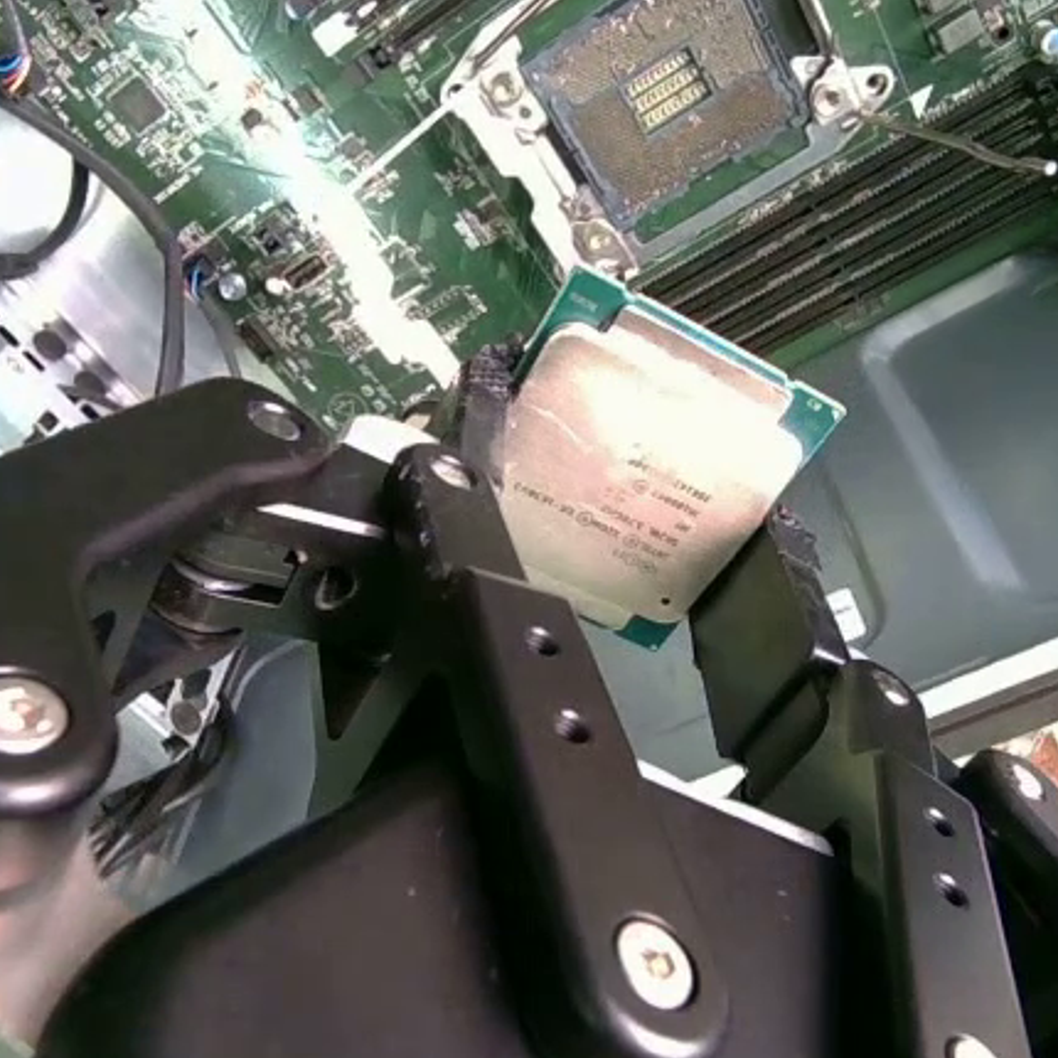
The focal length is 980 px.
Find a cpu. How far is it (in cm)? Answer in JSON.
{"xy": [658, 481], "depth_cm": 14.7}
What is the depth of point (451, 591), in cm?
9.4
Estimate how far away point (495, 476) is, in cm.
13.1
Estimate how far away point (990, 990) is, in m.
0.08
